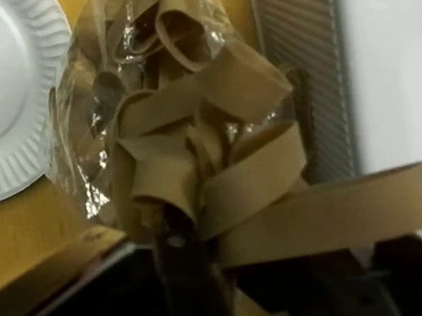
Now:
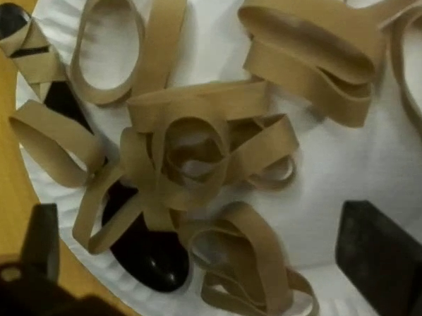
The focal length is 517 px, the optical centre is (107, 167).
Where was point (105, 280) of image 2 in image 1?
out of view
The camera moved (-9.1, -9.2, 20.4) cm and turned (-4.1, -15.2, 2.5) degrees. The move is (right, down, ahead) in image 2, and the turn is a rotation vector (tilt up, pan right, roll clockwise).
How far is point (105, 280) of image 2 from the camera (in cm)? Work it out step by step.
In image 1: out of view, so can't triangulate
Depth by eye ≈ 27.5 cm
